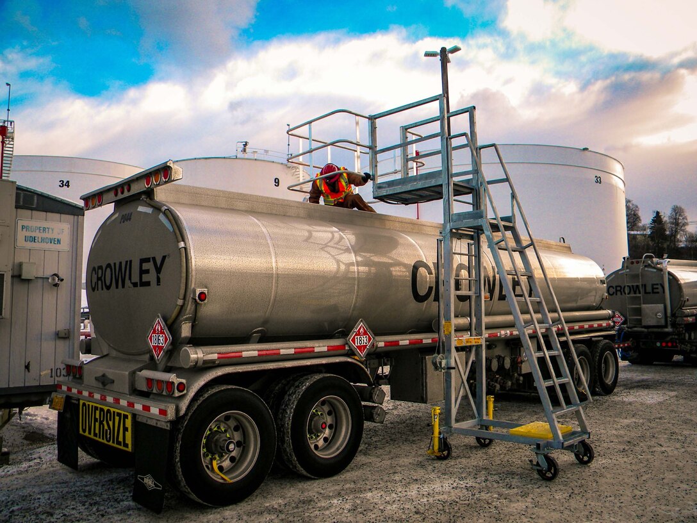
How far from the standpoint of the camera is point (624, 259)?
16297mm

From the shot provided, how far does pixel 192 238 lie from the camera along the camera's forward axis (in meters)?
5.16

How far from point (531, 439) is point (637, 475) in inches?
42.7

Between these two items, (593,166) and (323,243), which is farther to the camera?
(593,166)

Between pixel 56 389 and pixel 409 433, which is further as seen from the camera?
pixel 409 433

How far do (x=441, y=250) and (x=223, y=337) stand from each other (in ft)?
10.9

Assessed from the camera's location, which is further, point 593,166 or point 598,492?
point 593,166

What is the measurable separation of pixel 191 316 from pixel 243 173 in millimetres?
25377

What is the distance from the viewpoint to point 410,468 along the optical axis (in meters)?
6.18

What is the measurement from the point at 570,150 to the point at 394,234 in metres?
30.7

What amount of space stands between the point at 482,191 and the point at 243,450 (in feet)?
13.8

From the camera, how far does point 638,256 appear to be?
2687 inches

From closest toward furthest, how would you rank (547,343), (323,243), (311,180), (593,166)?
(323,243) → (311,180) → (547,343) → (593,166)

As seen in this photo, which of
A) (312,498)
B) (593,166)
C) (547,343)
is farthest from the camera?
(593,166)

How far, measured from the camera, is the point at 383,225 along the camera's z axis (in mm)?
7680

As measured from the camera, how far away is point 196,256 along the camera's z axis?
5113 millimetres

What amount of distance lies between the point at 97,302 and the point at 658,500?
5910mm

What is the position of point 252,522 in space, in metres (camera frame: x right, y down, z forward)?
(-0.79, 2.14, 4.66)

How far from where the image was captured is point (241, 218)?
5777mm

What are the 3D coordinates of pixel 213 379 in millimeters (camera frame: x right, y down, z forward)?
(-1213, 1052, 5086)

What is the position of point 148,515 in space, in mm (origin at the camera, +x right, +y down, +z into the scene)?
(-1712, 2172, 4859)

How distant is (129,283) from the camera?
5727mm

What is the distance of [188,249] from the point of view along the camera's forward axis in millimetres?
5094
